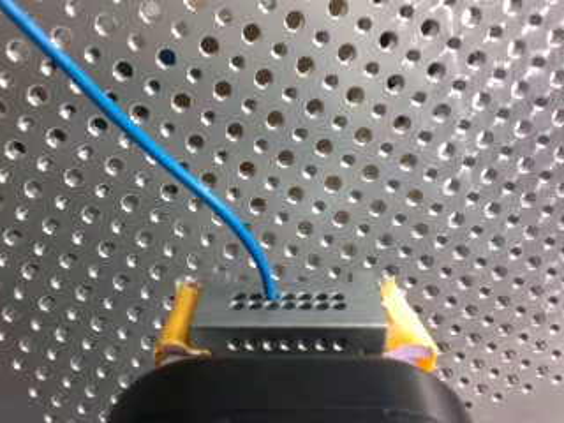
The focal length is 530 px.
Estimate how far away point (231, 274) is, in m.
0.28
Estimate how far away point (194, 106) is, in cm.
25.0
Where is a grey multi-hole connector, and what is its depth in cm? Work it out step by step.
Pixel: (325, 318)
Opposite edges: (194, 315), (382, 312)
Size in pixels = sqrt((382 - 194)^2 + (315 - 312)^2) = 188 px
Physical size: about 4.0 cm
Depth = focal length * physical size / size in pixels = 530 * 4.0 / 188 = 11.3 cm
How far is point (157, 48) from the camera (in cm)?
23.8
